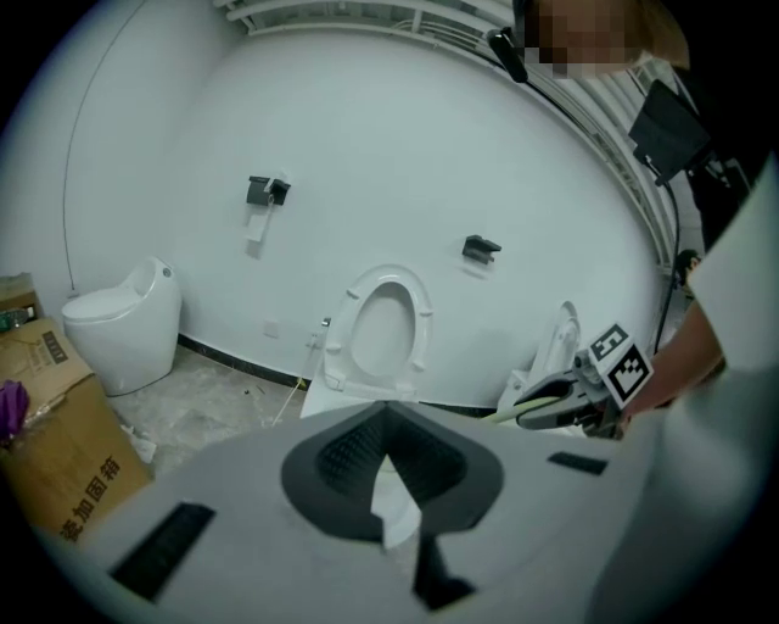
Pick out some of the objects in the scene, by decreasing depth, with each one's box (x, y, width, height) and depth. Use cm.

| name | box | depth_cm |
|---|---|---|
| white wall outlet | [306, 332, 18, 17] | 95.3 |
| white wall outlet | [263, 319, 16, 20] | 92.1 |
| black toilet paper holder | [463, 235, 38, 29] | 88.7 |
| black toilet paper holder | [246, 176, 45, 30] | 66.6 |
| white toilet | [302, 264, 131, 283] | 64.9 |

